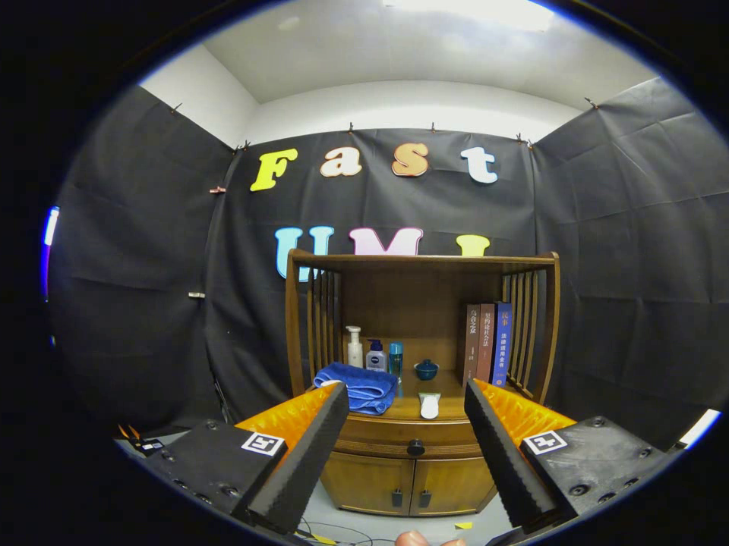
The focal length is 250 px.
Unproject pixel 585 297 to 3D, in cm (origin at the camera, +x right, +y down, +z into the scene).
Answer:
(87.9, 10.7, 70.8)

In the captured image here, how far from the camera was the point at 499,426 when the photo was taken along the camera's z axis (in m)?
0.07

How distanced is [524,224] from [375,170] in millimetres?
856

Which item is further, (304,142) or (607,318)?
(304,142)

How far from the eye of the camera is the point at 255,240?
124.8 cm

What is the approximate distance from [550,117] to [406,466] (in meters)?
2.50

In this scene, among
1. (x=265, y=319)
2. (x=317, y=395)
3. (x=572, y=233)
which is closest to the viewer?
(x=317, y=395)

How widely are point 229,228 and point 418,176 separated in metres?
1.09

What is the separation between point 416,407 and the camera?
18.69 inches

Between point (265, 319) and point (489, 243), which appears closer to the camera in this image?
point (489, 243)

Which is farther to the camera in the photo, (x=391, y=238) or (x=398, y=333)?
(x=391, y=238)

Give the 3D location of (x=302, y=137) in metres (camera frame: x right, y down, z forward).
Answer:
(-0.456, -1.024, 1.391)

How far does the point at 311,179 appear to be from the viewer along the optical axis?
1.29 meters

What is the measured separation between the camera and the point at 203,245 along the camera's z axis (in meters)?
1.21

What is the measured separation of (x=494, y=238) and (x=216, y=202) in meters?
1.61

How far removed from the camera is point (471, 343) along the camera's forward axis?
1.852 feet

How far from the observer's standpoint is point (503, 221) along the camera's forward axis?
1080 millimetres

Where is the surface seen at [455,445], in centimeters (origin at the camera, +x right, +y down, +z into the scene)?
(16.9, 41.6, 37.3)

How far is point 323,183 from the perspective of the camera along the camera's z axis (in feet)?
4.19

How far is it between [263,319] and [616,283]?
62.08 inches

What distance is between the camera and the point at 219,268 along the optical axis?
1.23 metres

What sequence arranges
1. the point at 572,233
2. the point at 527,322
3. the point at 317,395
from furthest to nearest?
the point at 572,233, the point at 527,322, the point at 317,395

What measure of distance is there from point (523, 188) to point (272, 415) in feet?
4.87
